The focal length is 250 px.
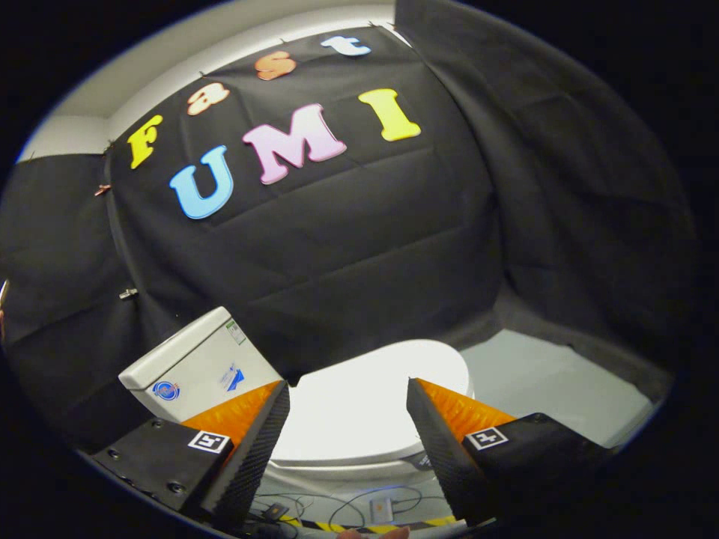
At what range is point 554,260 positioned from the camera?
691 mm

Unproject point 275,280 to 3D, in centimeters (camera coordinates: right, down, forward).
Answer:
(-32.9, 4.7, 92.0)

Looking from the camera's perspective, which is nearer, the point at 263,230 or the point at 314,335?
the point at 263,230

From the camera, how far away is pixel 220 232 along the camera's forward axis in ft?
2.859

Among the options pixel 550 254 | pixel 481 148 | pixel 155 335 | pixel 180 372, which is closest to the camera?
pixel 180 372

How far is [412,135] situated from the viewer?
800mm

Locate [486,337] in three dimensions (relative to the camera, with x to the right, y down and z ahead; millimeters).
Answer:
(604, 359, 1009)

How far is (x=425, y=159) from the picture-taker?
2.692ft

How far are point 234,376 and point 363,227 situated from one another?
685 millimetres

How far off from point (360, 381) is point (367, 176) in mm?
756

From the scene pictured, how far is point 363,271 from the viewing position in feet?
3.021

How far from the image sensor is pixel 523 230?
0.795 meters

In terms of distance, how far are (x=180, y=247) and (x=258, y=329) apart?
21.95 inches

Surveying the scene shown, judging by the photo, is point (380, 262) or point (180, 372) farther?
point (380, 262)

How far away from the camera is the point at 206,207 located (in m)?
0.852

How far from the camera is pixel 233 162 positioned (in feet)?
2.694

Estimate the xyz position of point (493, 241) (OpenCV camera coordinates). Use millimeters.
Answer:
(567, -141, 921)

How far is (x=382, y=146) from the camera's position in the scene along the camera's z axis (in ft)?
2.662

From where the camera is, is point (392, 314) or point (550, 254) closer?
point (550, 254)

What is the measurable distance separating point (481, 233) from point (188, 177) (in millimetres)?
1290

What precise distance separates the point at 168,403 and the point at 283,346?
798 mm

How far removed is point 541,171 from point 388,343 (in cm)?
100.2

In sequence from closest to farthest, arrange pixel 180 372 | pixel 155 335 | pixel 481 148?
pixel 180 372
pixel 481 148
pixel 155 335
